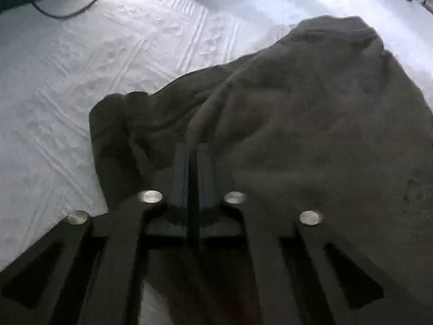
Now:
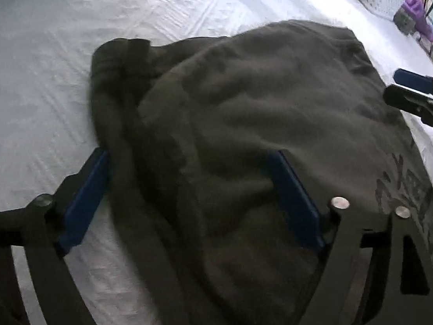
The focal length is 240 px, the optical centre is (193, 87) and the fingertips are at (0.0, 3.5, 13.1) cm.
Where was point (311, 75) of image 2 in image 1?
[331, 85]
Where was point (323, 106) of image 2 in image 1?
[347, 115]
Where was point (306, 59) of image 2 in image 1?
[324, 68]
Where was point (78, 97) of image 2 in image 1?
[82, 159]
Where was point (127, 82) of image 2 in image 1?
[131, 137]
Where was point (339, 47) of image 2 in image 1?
[357, 40]
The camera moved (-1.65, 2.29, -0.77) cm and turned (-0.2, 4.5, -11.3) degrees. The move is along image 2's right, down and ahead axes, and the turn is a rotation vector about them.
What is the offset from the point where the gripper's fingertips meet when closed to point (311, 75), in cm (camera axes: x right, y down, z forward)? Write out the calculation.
Same point in image 1: (331, 85)
Lens distortion: too large to triangulate
Estimated depth ≈ 16.8 cm
Right of the camera ≈ 9.1 cm
Down from the camera ≈ -0.9 cm
Offset = (right, down, depth) - fingertips = (9.1, -0.9, 16.8) - (0.0, 3.5, 13.1) = (9.1, -4.4, 3.7) cm
Is that point where the fingertips would close? no
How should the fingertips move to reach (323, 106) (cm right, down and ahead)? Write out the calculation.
Same point in image 1: (347, 115)
Lens distortion: too large to triangulate
Estimated depth ≈ 15.3 cm
Right of the camera ≈ 9.3 cm
Down from the camera ≈ 1.3 cm
Offset = (right, down, depth) - fingertips = (9.3, 1.3, 15.3) - (0.0, 3.5, 13.1) = (9.3, -2.2, 2.2) cm
Is that point where the fingertips would close? no
